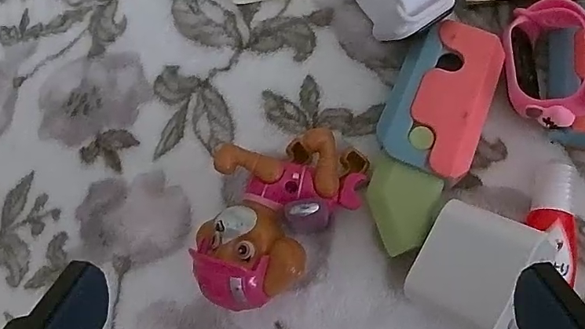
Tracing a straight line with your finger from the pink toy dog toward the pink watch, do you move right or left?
Right.

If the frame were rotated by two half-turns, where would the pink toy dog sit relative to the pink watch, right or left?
Left.

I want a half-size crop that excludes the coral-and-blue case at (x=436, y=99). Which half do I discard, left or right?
Right.

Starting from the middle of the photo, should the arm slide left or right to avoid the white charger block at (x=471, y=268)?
Left.

